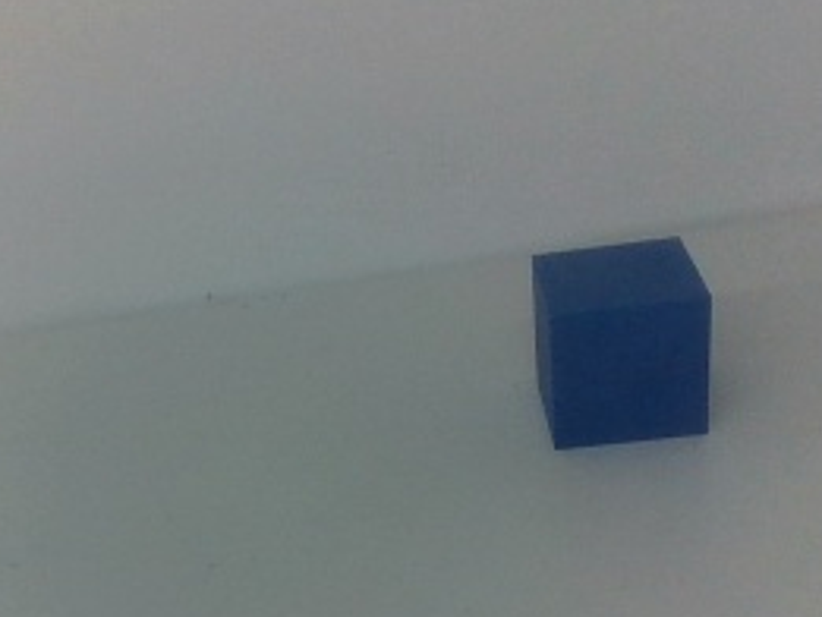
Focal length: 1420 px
Report the depth value at the blue cube seen at (625,341). In cm, please. Format: JSON
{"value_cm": 44.6}
How wide do my fingers need to spread to hold the blue cube seen at (625,341), in cm? Format: JSON
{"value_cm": 5.2}
